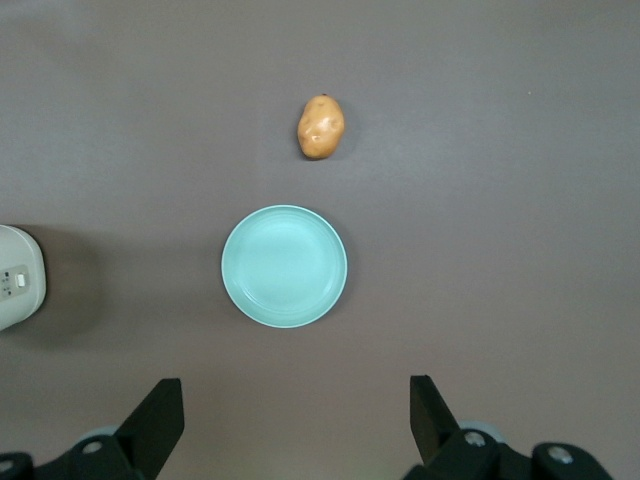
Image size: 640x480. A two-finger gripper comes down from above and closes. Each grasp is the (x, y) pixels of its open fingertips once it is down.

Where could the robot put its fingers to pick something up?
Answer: [[295, 118], [347, 139]]

